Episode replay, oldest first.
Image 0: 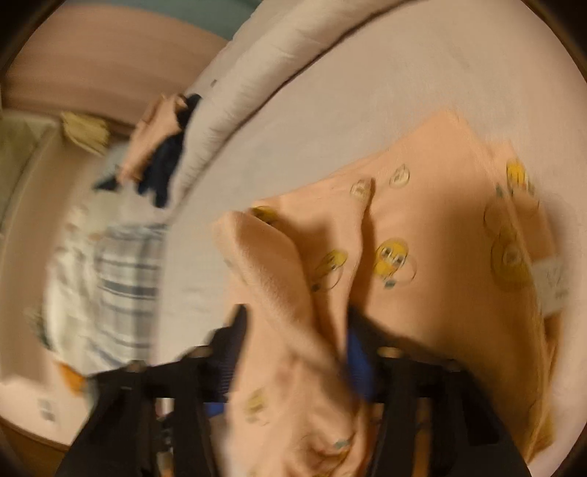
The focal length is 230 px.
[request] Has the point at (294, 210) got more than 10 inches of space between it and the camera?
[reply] no
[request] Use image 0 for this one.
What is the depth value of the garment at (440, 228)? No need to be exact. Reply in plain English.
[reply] Approximately 3 inches.
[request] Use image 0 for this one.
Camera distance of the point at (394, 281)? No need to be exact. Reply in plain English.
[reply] Maybe 4 inches.
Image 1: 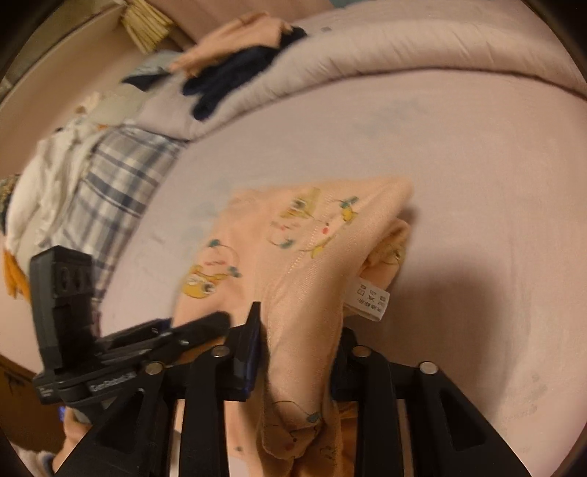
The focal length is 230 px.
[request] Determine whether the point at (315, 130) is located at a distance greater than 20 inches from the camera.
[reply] no
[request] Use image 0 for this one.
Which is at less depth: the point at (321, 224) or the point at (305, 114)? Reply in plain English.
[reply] The nearer one is the point at (321, 224).
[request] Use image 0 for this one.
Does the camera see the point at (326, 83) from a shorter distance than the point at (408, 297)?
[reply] no
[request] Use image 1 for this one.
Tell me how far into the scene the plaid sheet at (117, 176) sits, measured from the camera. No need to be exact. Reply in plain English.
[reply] Approximately 19 inches.
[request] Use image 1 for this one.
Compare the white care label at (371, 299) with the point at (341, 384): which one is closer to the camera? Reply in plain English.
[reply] The point at (341, 384) is closer to the camera.
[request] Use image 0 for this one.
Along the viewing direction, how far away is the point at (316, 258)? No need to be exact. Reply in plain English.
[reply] About 5 inches from the camera.
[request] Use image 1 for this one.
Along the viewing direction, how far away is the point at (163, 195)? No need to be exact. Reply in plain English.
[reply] 20 inches or so.
